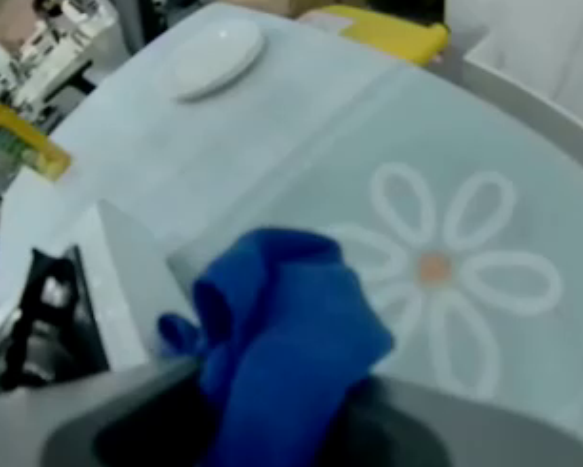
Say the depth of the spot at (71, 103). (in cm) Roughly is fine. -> 231 cm
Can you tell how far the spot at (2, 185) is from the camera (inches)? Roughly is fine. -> 84 in
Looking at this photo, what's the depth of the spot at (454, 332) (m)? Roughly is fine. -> 0.16 m
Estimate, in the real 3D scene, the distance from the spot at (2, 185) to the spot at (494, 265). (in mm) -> 3788 mm
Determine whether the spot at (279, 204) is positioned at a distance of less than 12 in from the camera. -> yes
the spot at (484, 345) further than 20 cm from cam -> no
